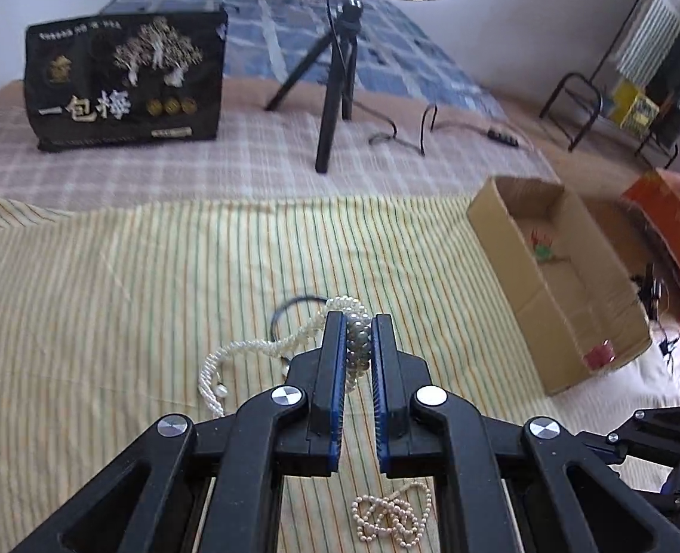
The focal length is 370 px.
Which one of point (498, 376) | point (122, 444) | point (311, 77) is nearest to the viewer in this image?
point (122, 444)

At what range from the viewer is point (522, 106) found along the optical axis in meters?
1.77

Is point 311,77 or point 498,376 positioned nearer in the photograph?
point 498,376

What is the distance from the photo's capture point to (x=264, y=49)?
0.60 m

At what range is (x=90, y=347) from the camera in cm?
22.8

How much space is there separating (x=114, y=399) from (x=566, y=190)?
0.58 metres

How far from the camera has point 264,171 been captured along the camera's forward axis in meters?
0.39

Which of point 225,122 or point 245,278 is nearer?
point 245,278

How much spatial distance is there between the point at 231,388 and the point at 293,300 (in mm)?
94

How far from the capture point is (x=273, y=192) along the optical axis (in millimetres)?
373

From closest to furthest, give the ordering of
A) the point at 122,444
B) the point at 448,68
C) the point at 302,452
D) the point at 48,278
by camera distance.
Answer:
the point at 302,452
the point at 122,444
the point at 48,278
the point at 448,68

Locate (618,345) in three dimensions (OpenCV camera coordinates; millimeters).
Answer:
(357, 103, 373)

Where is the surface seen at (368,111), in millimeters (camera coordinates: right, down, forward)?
(44, -255, 529)

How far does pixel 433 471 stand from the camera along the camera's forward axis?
0.241ft

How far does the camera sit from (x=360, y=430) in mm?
261

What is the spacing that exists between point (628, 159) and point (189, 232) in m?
3.02

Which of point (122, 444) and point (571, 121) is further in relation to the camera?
point (571, 121)

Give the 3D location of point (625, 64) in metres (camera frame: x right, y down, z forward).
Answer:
(1.553, -1.086, 1.282)

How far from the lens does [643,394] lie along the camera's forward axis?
0.35 metres

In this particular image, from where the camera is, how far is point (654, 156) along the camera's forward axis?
2.17m

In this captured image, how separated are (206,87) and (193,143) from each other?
0.224 ft

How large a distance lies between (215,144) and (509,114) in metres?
1.73

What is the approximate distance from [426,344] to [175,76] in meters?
0.37
